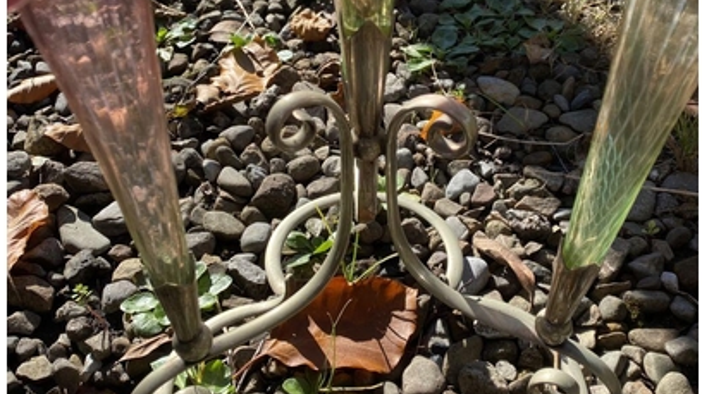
Prompt: If I'm looking through this camera, how far away is the scrolling metal base @ (283, 305)?
A. 0.653 m B. 0.321 m
Response: A

Prompt: If I'm looking through this camera, how far away is the dry leaf @ (350, 327)?
A. 0.703 m B. 0.344 m C. 0.168 m D. 1.436 m
Response: A

Prompt: If I'm looking through this camera, how far away is the glass horn vase @ (116, 80)?
A. 0.110 m B. 0.230 m C. 0.483 m D. 1.014 m
Response: C

